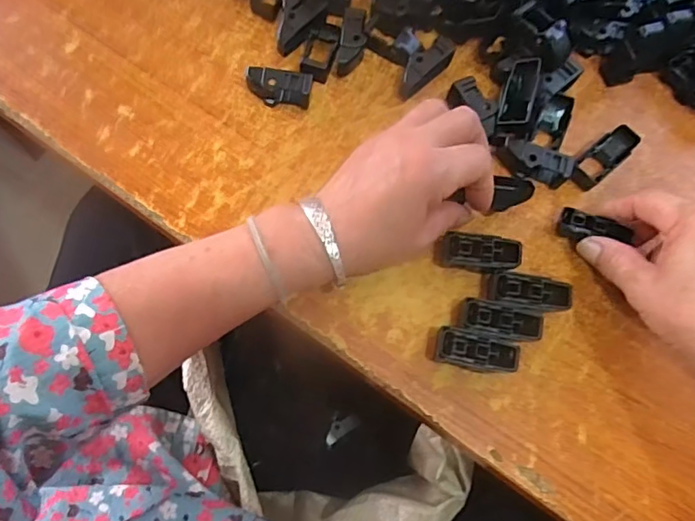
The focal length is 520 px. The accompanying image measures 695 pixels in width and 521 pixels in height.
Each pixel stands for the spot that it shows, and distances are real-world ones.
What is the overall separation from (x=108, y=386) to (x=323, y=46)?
30.2cm

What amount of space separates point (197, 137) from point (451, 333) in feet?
0.751

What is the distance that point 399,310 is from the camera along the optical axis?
1.180 feet

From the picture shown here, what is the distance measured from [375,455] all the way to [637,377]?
0.282 metres

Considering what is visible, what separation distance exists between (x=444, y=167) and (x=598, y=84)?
20.2 centimetres

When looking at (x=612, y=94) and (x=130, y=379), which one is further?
(x=612, y=94)

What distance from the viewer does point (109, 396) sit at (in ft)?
0.870

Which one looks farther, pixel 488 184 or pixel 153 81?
pixel 153 81

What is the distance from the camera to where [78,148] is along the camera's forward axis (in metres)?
0.368

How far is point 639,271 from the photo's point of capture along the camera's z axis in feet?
1.056

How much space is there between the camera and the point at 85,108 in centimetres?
37.9

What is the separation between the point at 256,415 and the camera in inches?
23.49

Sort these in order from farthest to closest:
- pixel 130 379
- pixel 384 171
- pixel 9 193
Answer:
pixel 9 193 → pixel 384 171 → pixel 130 379

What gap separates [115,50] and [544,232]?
0.353 m

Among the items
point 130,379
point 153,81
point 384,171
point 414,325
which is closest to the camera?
point 130,379

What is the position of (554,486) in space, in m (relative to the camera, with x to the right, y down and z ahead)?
(0.128, 0.141, 0.337)

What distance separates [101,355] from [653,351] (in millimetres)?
350

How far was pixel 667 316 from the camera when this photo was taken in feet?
0.983

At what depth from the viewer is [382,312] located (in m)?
0.358

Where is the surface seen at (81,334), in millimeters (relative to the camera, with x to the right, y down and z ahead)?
(-136, 38, 256)

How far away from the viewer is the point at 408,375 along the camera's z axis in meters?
0.346

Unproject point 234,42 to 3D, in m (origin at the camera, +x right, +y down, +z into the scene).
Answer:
(-0.090, -0.174, 0.410)

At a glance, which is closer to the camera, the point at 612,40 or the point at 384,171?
the point at 384,171
